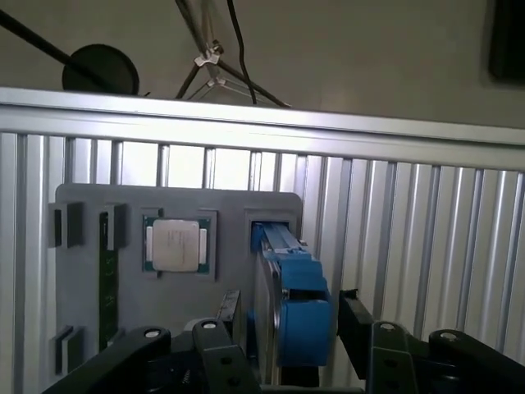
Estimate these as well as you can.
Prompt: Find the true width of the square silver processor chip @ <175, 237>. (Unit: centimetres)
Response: 3.8

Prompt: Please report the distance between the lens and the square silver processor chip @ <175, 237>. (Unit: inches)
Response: 10.4

